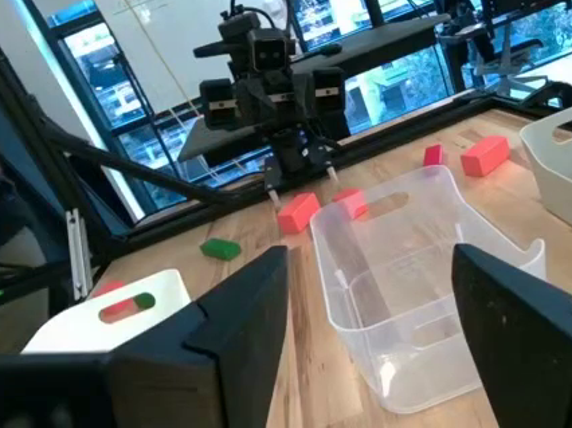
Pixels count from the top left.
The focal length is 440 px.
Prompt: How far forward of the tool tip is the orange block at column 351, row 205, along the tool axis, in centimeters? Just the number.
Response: 30.5

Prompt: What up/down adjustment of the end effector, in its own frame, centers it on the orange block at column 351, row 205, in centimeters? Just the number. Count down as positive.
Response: 11.4

